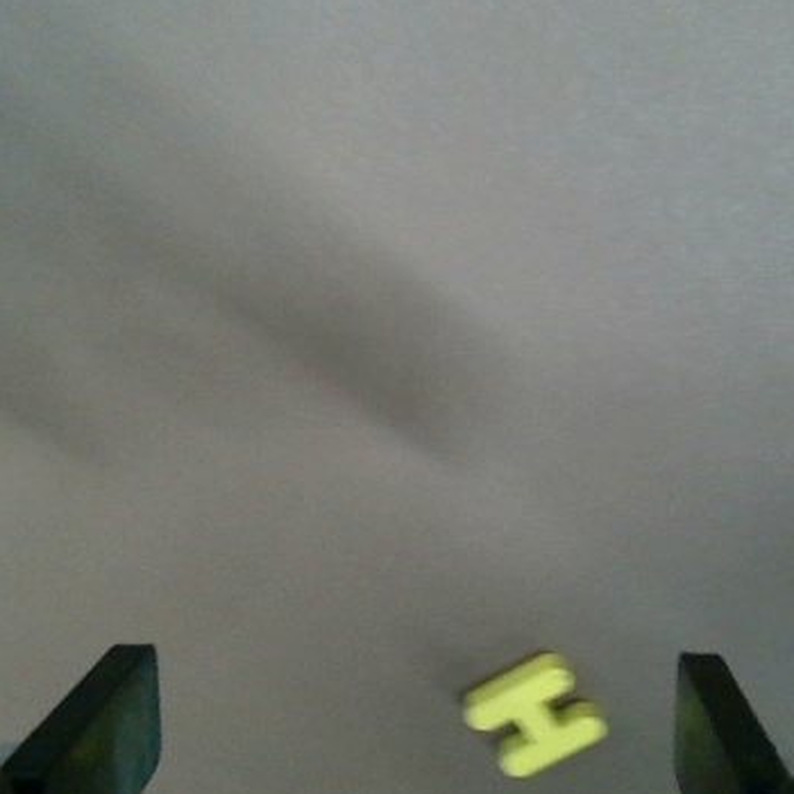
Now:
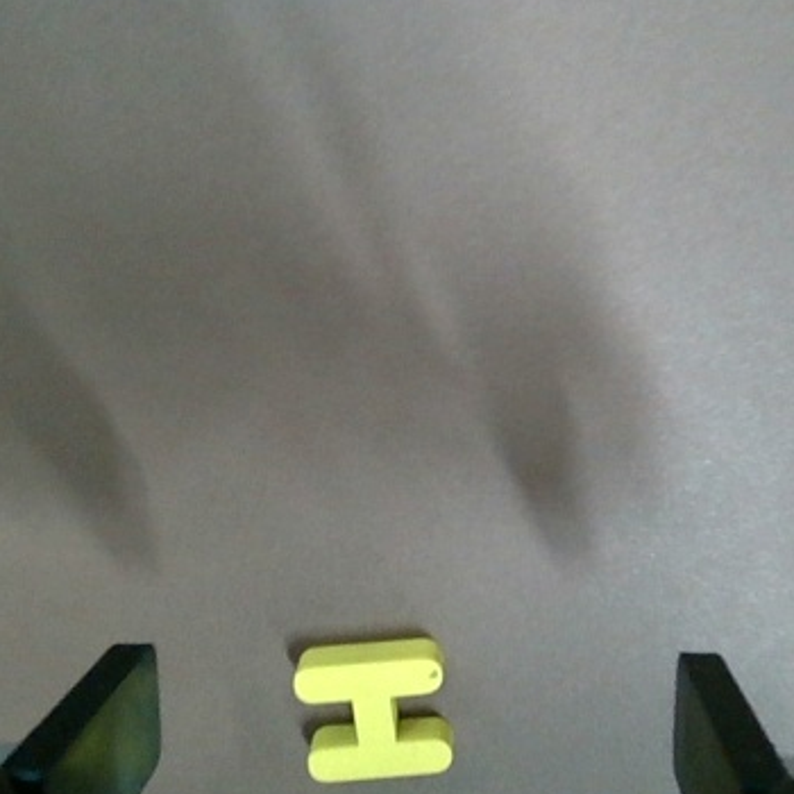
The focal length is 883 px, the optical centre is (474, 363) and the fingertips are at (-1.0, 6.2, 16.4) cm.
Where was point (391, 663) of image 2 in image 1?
[528, 681]
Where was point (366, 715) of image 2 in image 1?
[527, 722]
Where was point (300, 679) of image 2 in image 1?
[468, 714]
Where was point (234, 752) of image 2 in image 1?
[438, 767]
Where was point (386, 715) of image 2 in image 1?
[542, 716]
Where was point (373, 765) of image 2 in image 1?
[549, 752]
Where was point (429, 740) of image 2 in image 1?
[582, 719]
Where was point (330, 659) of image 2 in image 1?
[483, 695]
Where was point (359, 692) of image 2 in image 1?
[514, 709]
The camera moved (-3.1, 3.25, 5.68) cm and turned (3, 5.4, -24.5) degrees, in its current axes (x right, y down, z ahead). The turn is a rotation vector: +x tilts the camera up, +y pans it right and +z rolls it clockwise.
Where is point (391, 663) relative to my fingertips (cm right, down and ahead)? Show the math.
In image 1: (528, 681)
Lens distortion: small
With the camera's turn undone = (528, 681) rotated by (-3, -5.4, 24.5) degrees = (297, 711)
Disparity in x = 297 - 391 = -94 px
Pixels from centre = 297 - 474 = -177 px
Depth = (focal length × move right - pixels from centre × move ahead) / disparity = (883 × (-3.1) - (-177) × 5.68) / (-94) = (-2737.3 - (-1005.36)) / (-94) = -1731.94 / (-94) = 18.4 cm
Right of the camera = (x - centre x) × depth / focal length = (391 - 474) × 18.4 / 883 = -1.7 cm
Down from the camera = (y - centre y) × depth / focal length = (663 - 363) × 18.4 / 883 = 6.3 cm
Offset = (right, down, depth) - fingertips = (-1.7, 6.3, 18.4) - (-1.0, 6.2, 16.4) = (-0.7, 0.1, 2.0) cm
Would closing now pinch that exact spot? no
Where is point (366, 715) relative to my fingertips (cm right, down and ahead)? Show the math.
In image 1: (527, 722)
Lens distortion: small
With the camera's turn undone = (527, 722) rotated by (-3, -5.4, 24.5) degrees = (278, 750)
Disparity in x = 278 - 366 = -88 px
Pixels from centre = 278 - 474 = -196 px
Depth = (focal length × move right - pixels from centre × move ahead) / disparity = (883 × (-3.1) - (-196) × 5.68) / (-88) = (-2737.3 - (-1113.28)) / (-88) = -1624.02 / (-88) = 18.5 cm
Right of the camera = (x - centre x) × depth / focal length = (366 - 474) × 18.5 / 883 = -2.3 cm
Down from the camera = (y - centre y) × depth / focal length = (715 - 363) × 18.5 / 883 = 7.4 cm
Offset = (right, down, depth) - fingertips = (-2.3, 7.4, 18.5) - (-1.0, 6.2, 16.4) = (-1.3, 1.2, 2.1) cm
Would closing now pinch that exact spot? no
